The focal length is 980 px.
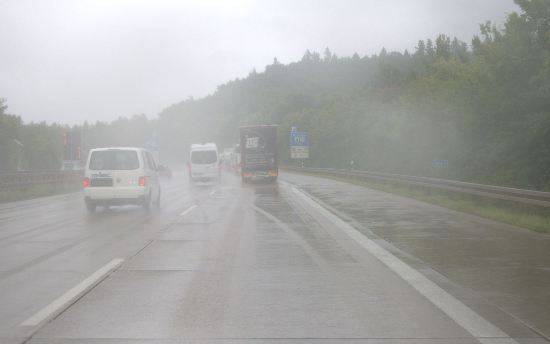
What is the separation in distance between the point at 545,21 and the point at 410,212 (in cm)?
986

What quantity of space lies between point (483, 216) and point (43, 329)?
17849mm

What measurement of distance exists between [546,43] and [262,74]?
32.0 m

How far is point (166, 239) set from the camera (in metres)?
27.1

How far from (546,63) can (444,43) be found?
102ft

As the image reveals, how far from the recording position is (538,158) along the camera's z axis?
37.7 meters

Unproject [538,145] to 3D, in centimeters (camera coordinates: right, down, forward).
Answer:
(1028, -90, 3795)

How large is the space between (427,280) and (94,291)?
4.20m

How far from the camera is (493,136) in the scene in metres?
45.8

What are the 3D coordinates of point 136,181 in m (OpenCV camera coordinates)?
(-3.78, 0.35, 27.16)

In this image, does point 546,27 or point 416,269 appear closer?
point 416,269

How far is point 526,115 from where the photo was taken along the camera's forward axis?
39.9 metres

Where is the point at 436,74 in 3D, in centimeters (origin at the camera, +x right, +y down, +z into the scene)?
(1162, -662, 6965)

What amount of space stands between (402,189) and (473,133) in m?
8.56

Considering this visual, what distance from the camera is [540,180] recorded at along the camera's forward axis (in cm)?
3626

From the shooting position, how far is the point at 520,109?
3812cm

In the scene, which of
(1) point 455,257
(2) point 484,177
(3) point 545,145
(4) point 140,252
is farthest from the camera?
(2) point 484,177

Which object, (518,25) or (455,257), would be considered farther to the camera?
(518,25)

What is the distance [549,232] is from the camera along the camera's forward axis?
19362mm

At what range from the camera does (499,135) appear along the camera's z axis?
38.7 m

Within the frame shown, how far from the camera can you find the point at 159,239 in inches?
1070

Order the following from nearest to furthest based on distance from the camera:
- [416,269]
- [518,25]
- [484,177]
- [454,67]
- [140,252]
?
[416,269], [140,252], [518,25], [484,177], [454,67]

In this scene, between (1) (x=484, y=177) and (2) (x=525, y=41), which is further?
(1) (x=484, y=177)
